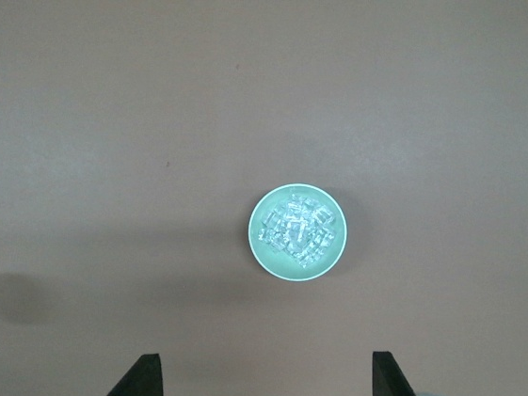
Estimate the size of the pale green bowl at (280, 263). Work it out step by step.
Real span ≈ 13.5 cm
Opposite edges: (248, 232), (346, 232)
Span in the image = 346 - 248 = 98 px
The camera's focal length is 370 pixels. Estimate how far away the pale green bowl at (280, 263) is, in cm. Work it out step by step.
Distance = focal length × real span / span in the image = 370 × 13.5 / 98 = 51.0 cm
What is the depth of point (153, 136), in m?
0.537
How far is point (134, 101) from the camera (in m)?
0.531
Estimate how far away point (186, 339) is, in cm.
57.3
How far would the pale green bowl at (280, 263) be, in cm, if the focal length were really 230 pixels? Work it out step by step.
Distance = focal length × real span / span in the image = 230 × 13.5 / 98 = 31.7 cm
